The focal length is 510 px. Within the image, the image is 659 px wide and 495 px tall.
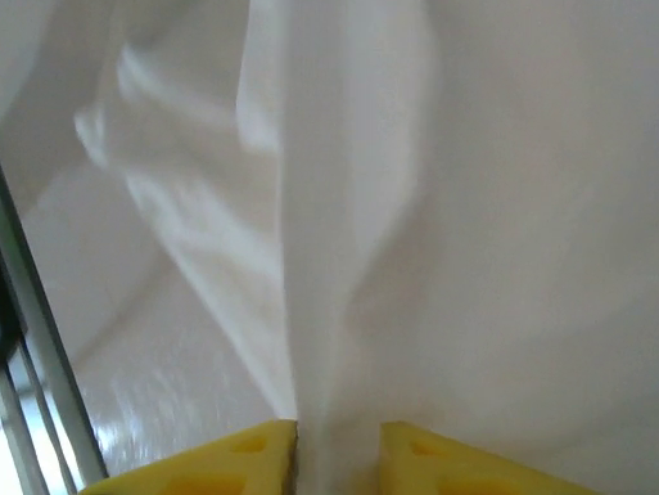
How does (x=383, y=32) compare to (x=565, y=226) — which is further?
(x=383, y=32)

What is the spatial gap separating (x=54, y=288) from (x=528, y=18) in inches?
10.30

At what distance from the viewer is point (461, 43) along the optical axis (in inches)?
5.44

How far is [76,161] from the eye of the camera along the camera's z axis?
0.26 meters

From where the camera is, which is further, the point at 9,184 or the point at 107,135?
the point at 9,184

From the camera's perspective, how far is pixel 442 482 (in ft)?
0.23

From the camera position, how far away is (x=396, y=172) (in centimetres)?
14.1

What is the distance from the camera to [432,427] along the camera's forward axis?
0.14m

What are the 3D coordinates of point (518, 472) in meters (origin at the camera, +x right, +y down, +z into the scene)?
(0.027, 0.032, 0.070)

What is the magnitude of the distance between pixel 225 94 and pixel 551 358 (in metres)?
0.15

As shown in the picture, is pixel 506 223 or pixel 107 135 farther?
pixel 107 135

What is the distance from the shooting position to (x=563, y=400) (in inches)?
4.66

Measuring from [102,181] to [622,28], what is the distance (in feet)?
0.73

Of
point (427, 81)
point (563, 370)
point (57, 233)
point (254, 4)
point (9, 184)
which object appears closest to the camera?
point (563, 370)

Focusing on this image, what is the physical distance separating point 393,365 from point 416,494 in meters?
0.07

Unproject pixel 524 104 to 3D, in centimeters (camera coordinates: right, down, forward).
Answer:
(4.9, -3.6, 12.8)

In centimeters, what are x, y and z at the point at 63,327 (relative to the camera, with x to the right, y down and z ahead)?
(-14.3, 4.3, 26.9)

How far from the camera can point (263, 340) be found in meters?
0.18

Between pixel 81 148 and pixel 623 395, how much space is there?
0.26 metres

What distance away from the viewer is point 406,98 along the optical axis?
0.15m

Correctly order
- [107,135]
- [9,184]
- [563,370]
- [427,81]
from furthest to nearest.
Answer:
[9,184]
[107,135]
[427,81]
[563,370]

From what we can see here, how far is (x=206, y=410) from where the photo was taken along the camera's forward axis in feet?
0.65

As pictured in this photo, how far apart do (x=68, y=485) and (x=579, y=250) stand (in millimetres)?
278
